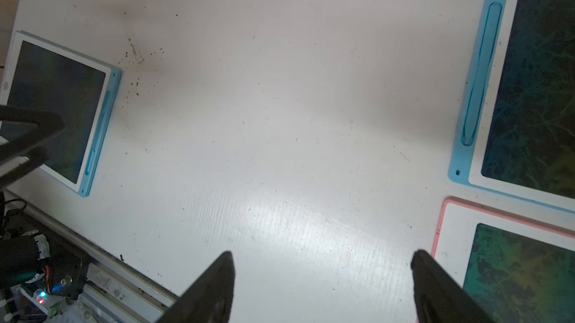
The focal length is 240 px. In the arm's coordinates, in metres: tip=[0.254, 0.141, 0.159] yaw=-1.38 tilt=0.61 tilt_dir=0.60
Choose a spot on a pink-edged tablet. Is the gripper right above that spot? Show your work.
Pink-edged tablet: at (543, 290)
Where the gripper would land: (358, 200)
Offset right in the picture ≈ 0.153 m
Offset up in the picture ≈ -0.060 m
Picture right, in the arm's axes = (cos(yaw), sin(yaw)) = (cos(-1.38), sin(-1.38)) = (0.190, -0.982)
Picture up, in the arm's axes = (-sin(yaw), cos(yaw)) = (0.982, 0.190)
Move = offset right * picture right + offset up * picture up = 0.153 * (0.190, -0.982) + (-0.060) * (0.982, 0.190) = (-0.030, -0.162) m
Goal = tip + move = (0.254, 0.141) + (-0.030, -0.162) = (0.224, -0.021) m
Distance to move = sqrt((-0.030)^2 + (-0.162)^2) = 0.165 m
Lined up (within 0.02 m)? 0.165 >= 0.02, so no
